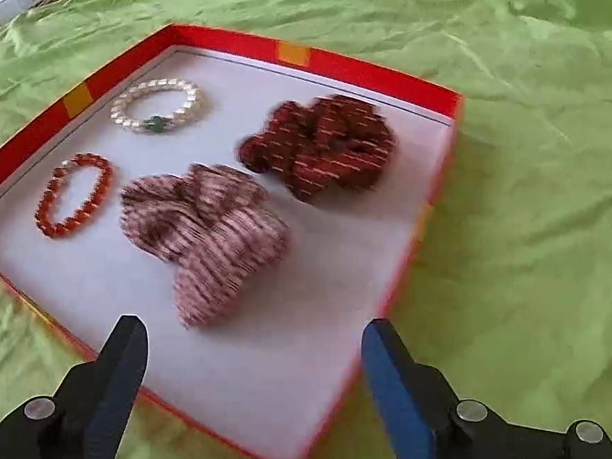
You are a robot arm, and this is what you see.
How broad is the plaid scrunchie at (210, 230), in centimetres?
about 6.4cm
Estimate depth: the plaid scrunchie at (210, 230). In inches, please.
about 8.1in
